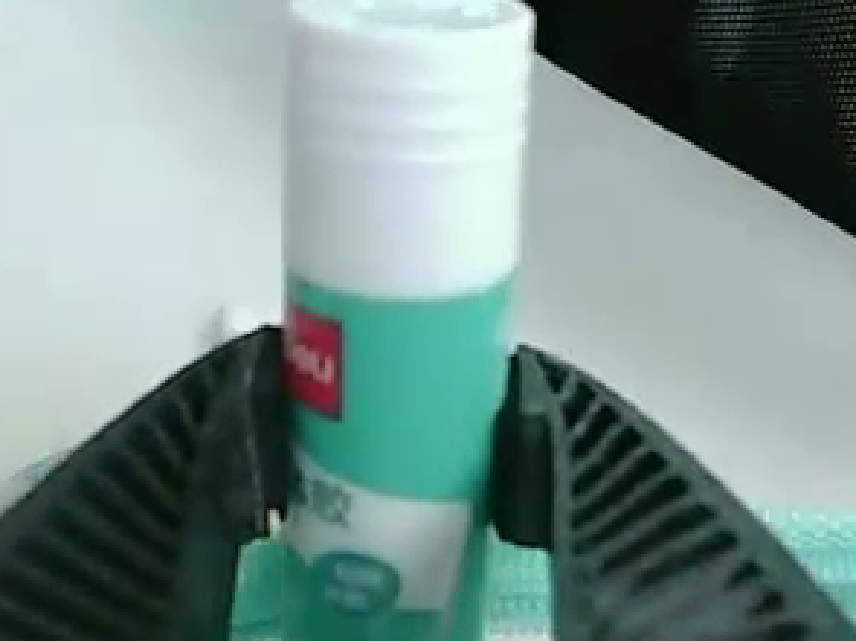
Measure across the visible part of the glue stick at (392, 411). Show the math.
Actual size ≈ 2.0 cm
Edge pixels: (293, 408), (496, 416)
Apparent size = sqrt((496 - 293)^2 + (416 - 408)^2) = 203 px
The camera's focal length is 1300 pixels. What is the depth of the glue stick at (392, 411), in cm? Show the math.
Distance from the camera = focal length * actual size / apparent size = 1300 * 2.0 / 203 = 12.8 cm
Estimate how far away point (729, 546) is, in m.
0.10
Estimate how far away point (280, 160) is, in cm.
46.8
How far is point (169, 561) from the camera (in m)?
0.10
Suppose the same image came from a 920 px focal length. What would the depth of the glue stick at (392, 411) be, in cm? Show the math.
Distance from the camera = focal length * actual size / apparent size = 920 * 2.0 / 203 = 9.1 cm
